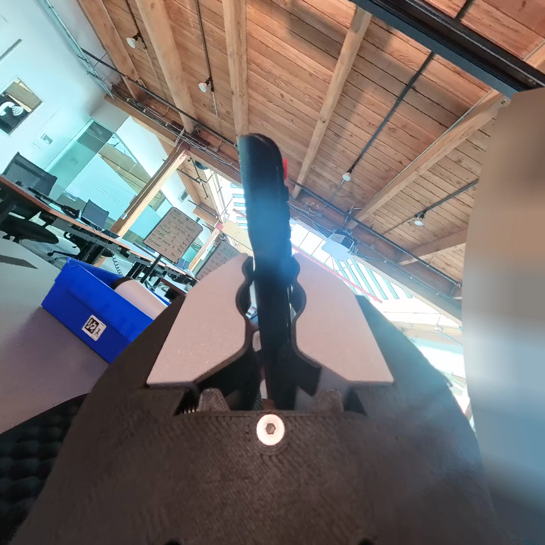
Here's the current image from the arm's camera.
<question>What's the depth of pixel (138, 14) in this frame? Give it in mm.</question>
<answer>3137 millimetres</answer>
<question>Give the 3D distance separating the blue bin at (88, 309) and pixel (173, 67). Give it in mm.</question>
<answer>4500 millimetres</answer>
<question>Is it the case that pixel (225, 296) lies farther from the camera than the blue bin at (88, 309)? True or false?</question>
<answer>False</answer>
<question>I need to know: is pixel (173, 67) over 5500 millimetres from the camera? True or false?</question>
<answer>False</answer>
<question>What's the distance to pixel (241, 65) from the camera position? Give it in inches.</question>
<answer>110.2 inches</answer>
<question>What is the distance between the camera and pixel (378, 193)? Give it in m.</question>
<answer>3.614 metres</answer>
